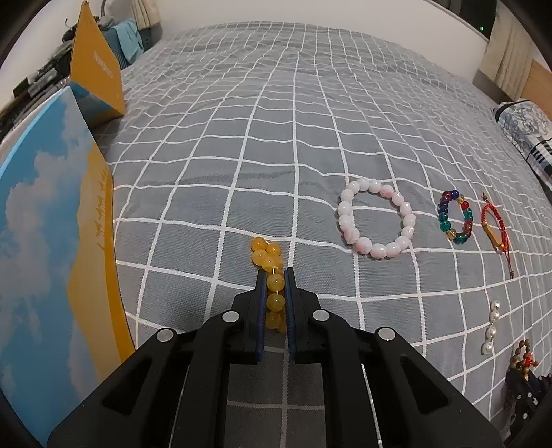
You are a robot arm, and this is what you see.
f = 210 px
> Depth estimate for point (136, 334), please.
~10.2 centimeters.
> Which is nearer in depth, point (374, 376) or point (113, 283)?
Point (374, 376).
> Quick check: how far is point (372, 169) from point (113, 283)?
~23.9 centimeters.
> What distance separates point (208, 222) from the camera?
~14.4 centimeters.
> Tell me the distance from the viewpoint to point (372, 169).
~18.3 centimeters.
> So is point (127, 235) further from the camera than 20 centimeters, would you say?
No.
